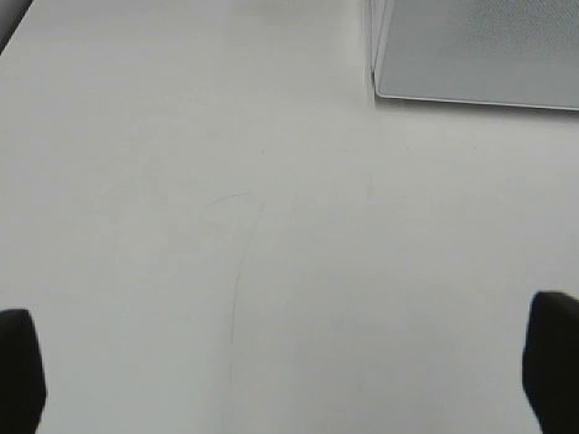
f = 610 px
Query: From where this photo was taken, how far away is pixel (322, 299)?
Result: Around 41.6cm
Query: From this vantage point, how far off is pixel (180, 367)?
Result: Around 38.1cm
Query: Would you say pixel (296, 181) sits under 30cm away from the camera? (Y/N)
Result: N
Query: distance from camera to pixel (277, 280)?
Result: Around 42.5cm
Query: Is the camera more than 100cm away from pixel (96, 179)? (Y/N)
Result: N
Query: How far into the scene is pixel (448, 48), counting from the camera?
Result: Around 49.9cm
